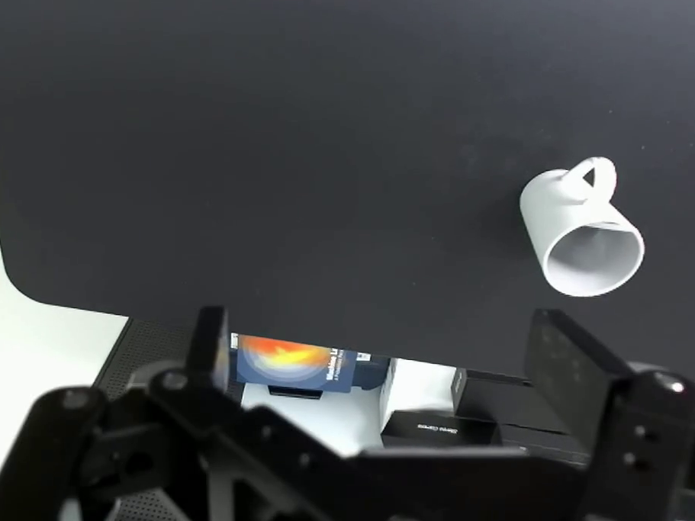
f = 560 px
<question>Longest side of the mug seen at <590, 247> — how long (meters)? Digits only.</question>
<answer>0.137</answer>
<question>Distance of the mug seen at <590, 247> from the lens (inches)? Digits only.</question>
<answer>22.6</answer>
